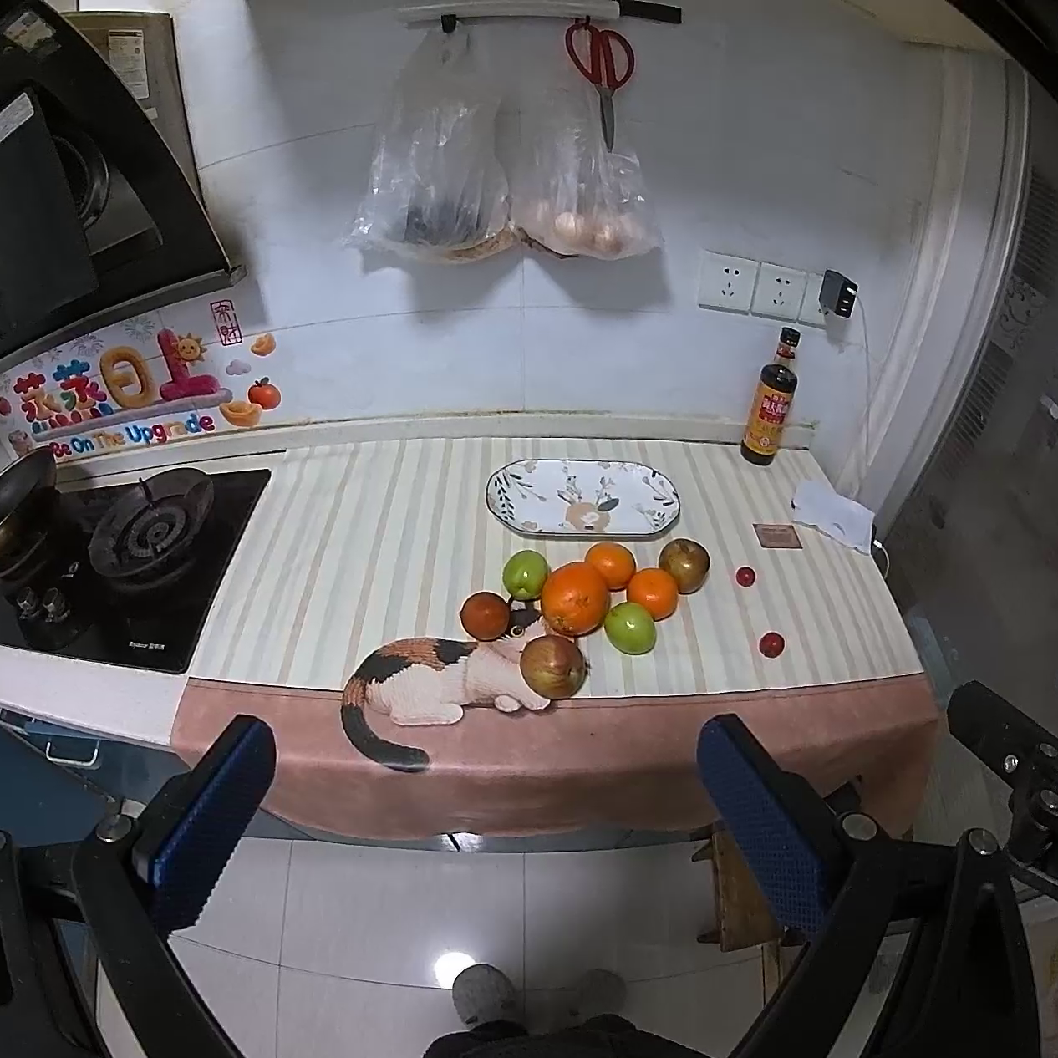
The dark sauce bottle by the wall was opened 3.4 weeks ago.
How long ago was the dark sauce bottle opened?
3.4 weeks ago

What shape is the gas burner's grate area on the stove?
Round

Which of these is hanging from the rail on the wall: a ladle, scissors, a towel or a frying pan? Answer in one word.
Scissors

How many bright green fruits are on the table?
There are two bright green fruits on the table.

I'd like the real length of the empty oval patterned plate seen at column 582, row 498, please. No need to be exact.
0.28 meters

